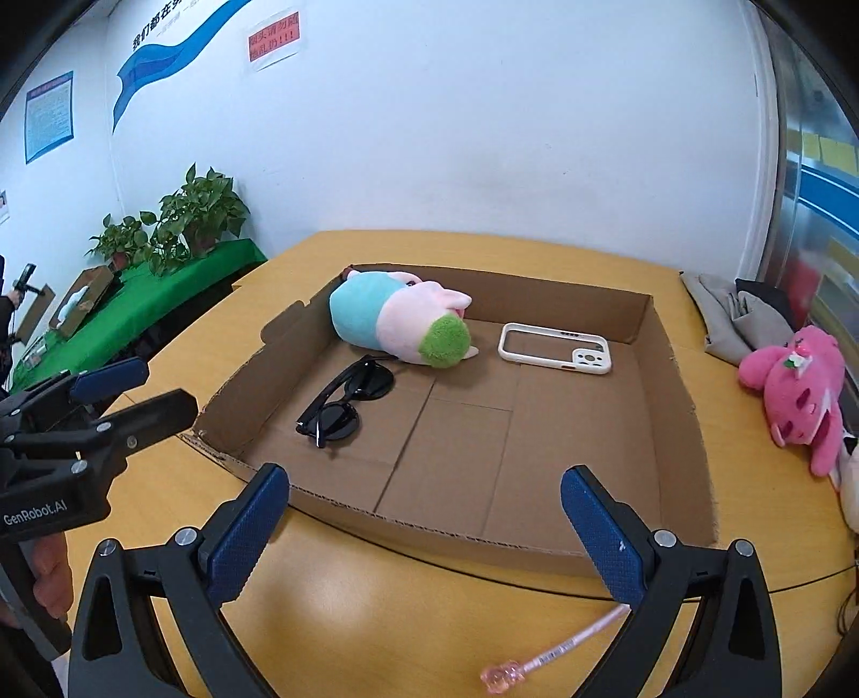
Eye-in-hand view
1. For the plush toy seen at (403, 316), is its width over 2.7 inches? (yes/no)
yes
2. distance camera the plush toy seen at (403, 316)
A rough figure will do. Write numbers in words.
fourteen inches
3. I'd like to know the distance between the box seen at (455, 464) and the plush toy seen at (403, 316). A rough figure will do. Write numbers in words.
seven inches
